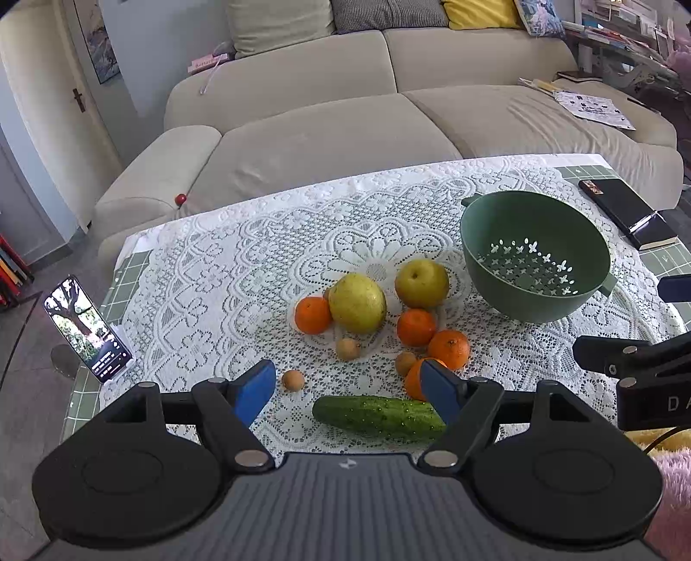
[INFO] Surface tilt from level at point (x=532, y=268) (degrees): 0 degrees
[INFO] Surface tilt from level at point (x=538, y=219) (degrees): 75 degrees
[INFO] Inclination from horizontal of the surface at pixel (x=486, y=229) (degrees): 77 degrees
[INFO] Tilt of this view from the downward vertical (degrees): 45 degrees
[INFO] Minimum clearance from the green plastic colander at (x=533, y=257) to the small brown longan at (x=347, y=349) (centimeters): 13.6cm
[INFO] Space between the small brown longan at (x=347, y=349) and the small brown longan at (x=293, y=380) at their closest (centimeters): 4.3cm
